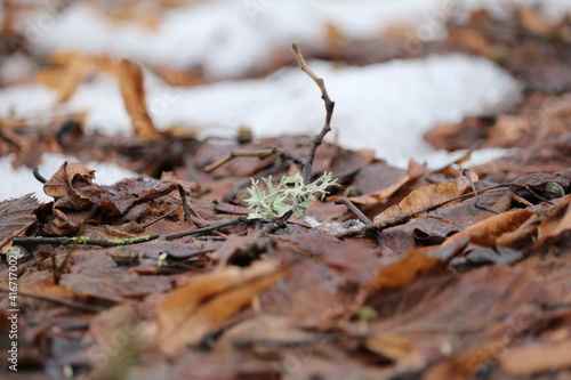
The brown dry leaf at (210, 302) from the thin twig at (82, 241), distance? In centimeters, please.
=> Roughly 11.1 cm.
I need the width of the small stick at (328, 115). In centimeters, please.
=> Roughly 0.4 cm.
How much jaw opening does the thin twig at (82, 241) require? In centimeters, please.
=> Roughly 0.3 cm.
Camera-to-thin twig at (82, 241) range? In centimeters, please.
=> Roughly 44.0 cm.
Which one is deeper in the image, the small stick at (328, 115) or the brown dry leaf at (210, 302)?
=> The small stick.
